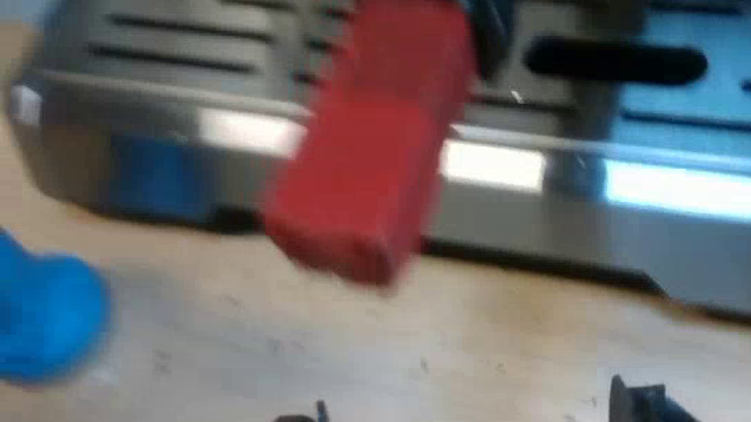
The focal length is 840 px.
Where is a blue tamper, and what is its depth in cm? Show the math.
Position in the image: (42, 314)
Opposite edges: (54, 253), (54, 378)
Span in pixels = 378 - 253 = 125 px
Actual span ≈ 4.4 cm
Distance from the camera = focal length · actual span / span in pixels = 840 · 4.4 / 125 = 29.6 cm
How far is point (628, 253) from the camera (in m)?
0.259
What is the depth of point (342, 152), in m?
0.134
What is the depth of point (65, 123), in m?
0.292
